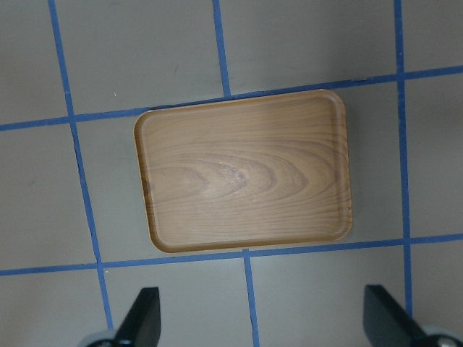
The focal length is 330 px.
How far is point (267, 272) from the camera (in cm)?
52.4
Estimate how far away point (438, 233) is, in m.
0.50
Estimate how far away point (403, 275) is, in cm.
51.0
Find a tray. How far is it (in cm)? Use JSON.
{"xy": [244, 173], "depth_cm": 50.0}
